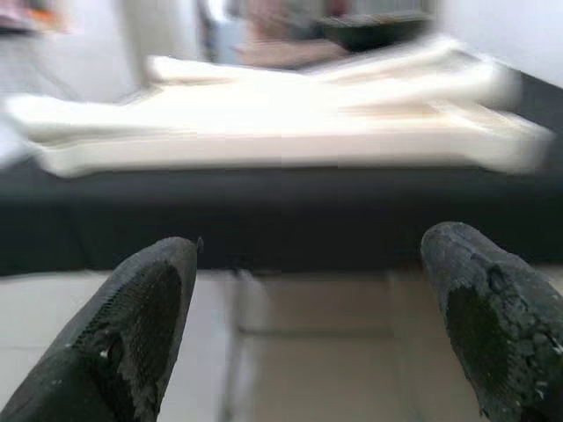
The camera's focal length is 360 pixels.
**Quick one: depth of the point at (x=118, y=337) (cm)?**
~6.0 cm.

**Along the viewing direction, how far away is the point at (x=478, y=367) (cm)?**
~7.3 cm.

**Find the distance between the point at (x=478, y=306) and the camera. Report lengths in cm.**
~7.2 cm.

**Distance from camera: which is greater, the point at (x=168, y=154) or the point at (x=132, y=331)?**
The point at (x=168, y=154).

**Depth estimate for the point at (x=469, y=123), please. Report lengths in cm.**
~32.9 cm.

**What's the distance to the point at (x=142, y=320) from the camera position (cm)?**
~6.7 cm.

**In the actual world, the point at (x=478, y=306) is how far from the point at (x=168, y=154) (cm)?**
~38.5 cm.

